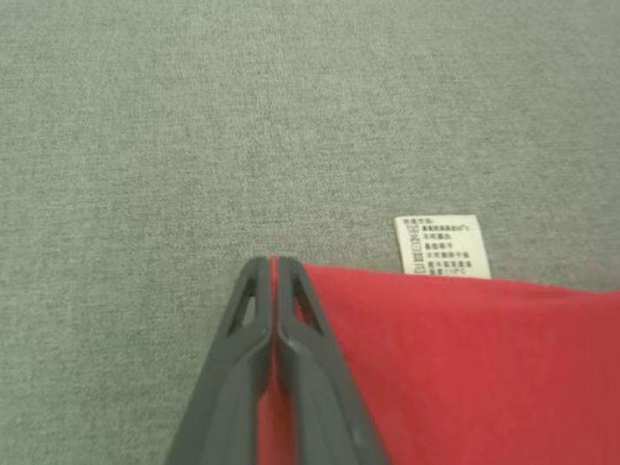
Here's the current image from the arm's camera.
line length the point at 413,134 to the point at 352,197 (centimetres): 4
the white care label seen at 441,246 distance from viewpoint (centimetres): 13
the point at 352,197 distance to camera (centimetres): 13
